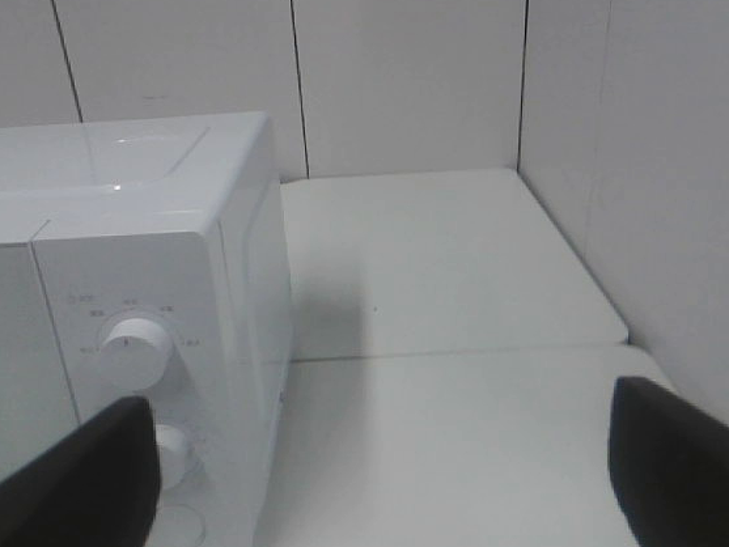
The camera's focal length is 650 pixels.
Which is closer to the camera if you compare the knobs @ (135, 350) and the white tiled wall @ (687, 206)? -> The knobs
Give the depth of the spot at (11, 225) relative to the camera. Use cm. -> 28.9 cm
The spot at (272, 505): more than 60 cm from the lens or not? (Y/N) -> N
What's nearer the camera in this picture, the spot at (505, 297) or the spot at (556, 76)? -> The spot at (505, 297)
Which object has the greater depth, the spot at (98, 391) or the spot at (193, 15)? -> The spot at (193, 15)
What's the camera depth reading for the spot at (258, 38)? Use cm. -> 77.2 cm
